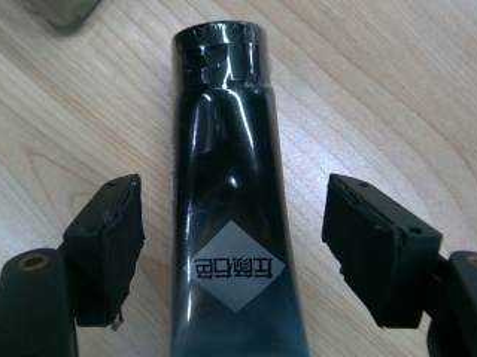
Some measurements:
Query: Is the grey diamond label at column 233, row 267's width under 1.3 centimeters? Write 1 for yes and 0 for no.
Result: 0
